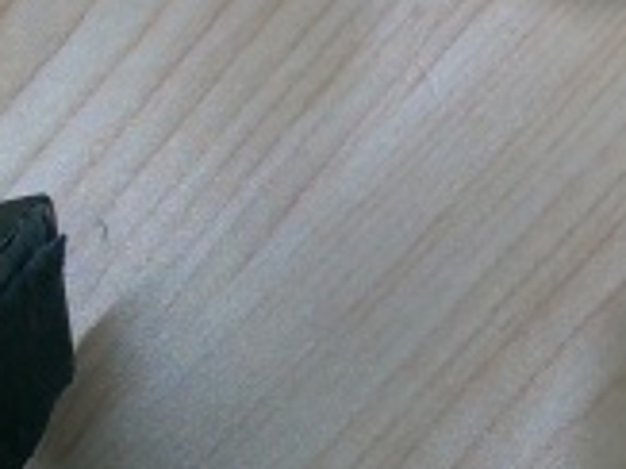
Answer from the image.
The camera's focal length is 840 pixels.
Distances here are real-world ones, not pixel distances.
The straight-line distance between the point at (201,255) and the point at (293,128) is 0.02 metres.
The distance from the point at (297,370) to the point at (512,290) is 0.03 metres.
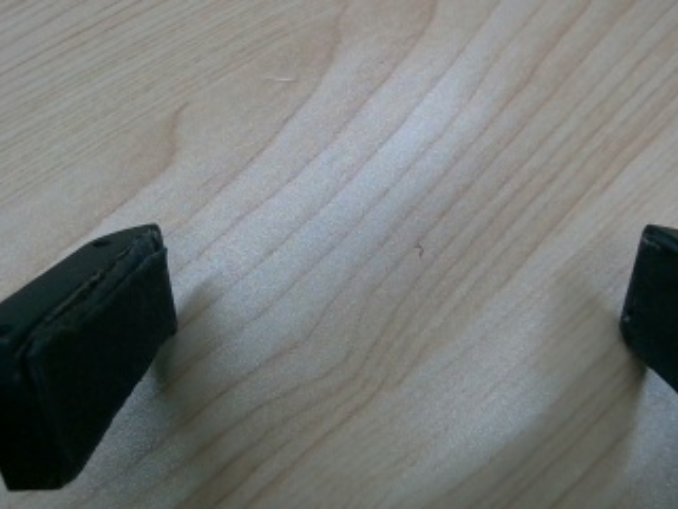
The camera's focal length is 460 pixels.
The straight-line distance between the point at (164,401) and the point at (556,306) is 0.08 metres.
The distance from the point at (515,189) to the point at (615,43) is 0.06 metres.
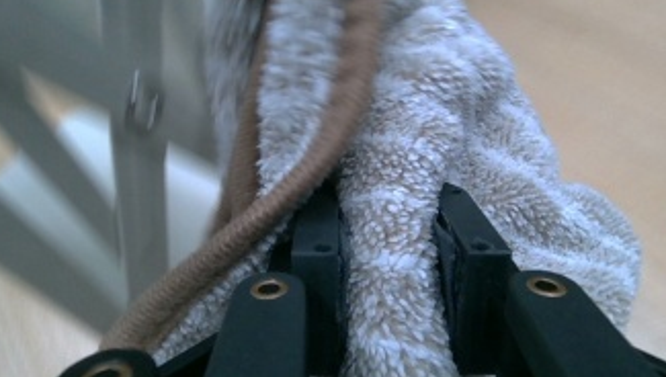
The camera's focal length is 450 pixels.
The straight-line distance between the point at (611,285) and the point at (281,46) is 0.09 metres.
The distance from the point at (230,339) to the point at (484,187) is 0.07 metres.
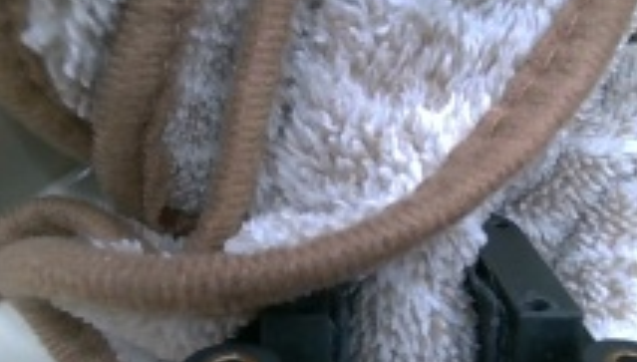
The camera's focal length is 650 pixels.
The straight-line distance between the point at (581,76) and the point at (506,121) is 0.01 metres.
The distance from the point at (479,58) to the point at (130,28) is 0.04 metres.
